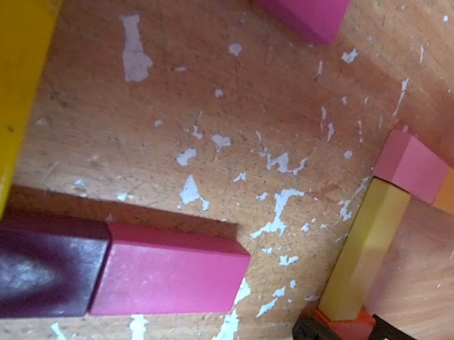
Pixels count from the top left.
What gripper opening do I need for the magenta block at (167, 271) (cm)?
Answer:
3.0 cm
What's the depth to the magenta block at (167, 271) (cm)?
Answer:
12.4 cm
